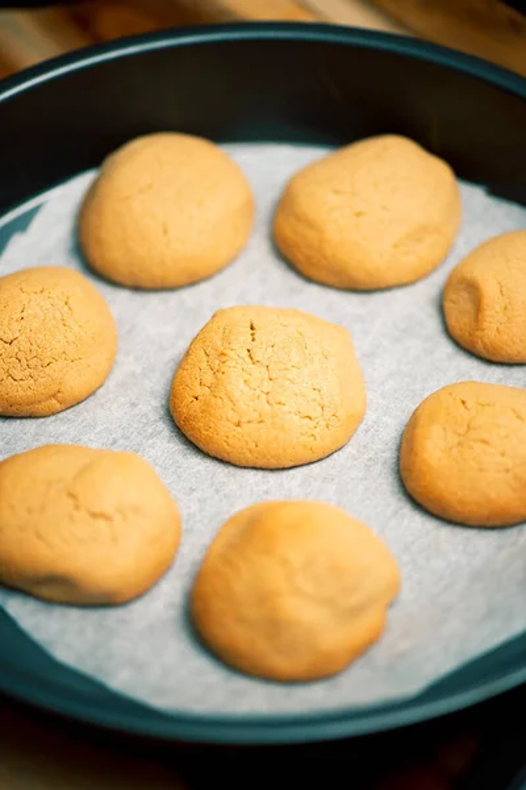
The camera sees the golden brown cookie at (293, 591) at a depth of 41.1 centimetres.
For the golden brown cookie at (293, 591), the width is 6.3 centimetres.
